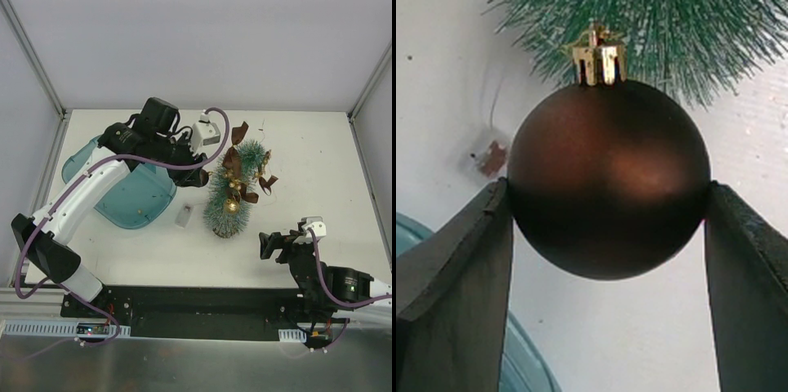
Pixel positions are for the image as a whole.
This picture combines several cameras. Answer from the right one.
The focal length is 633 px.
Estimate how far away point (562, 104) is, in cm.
13.7
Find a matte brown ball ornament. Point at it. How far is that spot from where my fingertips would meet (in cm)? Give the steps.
Where the fingertips would meet: at (611, 198), depth: about 14.9 cm
Matte brown ball ornament: at (608, 177), depth: about 12.9 cm
Forward = object depth - fingertip depth = 12.9 - 14.9 = -2.0 cm
Right of the fingertips: about 0.0 cm
Down from the fingertips: about -0.7 cm
Total distance = sqrt(forward^2 + right^2 + down^2) = sqrt((-2.0)^2 + 0.0^2 + (-0.7)^2) = 2.1 cm
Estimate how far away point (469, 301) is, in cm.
9.6
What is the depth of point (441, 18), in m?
0.395
